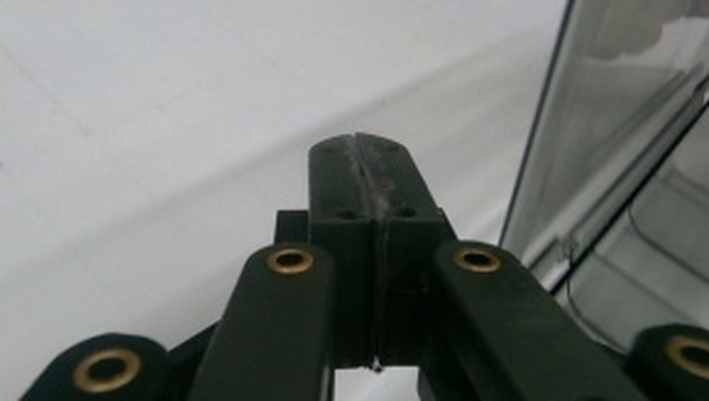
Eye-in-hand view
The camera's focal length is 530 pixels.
- Can you tell how far point column 338, row 211 is from the camera, in centimetres? A rough figure will do.
- 9 cm
- Calculate the distance from point column 74, row 8 to point column 411, row 35. (in centimetres) A rough figure will do.
- 17 cm
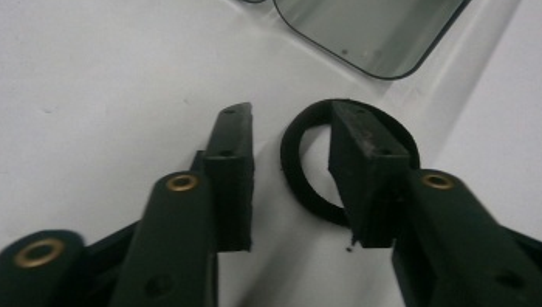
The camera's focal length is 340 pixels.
- Can you tell how far point column 366, row 296 is from the camera, in centimetres? A rough figure will do.
- 10 cm
- Calculate the distance from point column 403, row 10 to point column 338, row 255. (in centimetres) A rough figure will do.
- 11 cm
